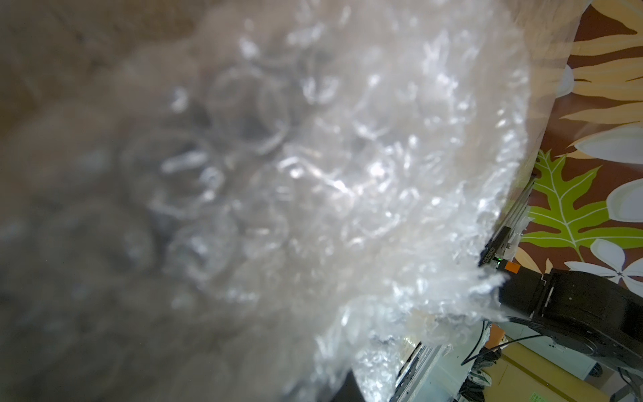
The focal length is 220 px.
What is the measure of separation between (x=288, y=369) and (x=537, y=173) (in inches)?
26.40

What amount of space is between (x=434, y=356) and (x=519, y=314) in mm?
143

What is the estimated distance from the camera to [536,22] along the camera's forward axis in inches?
5.92

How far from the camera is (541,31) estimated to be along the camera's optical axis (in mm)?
172

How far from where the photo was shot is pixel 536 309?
1.001ft

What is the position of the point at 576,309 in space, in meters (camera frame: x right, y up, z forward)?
(0.315, -0.128, 0.275)

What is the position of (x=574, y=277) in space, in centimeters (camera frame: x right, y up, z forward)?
(34.0, -9.9, 29.9)

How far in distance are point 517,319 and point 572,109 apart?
0.398 m

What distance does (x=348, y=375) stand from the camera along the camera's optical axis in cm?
6.3

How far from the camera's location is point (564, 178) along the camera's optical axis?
0.473 m

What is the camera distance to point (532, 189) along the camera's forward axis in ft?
1.697

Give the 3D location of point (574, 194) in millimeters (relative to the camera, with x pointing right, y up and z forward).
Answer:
(533, 8, 469)

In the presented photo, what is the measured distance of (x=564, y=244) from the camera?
50.9 cm

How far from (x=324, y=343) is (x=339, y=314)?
1.1 centimetres

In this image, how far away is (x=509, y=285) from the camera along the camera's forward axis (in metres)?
0.331

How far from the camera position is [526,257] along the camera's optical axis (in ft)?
1.883
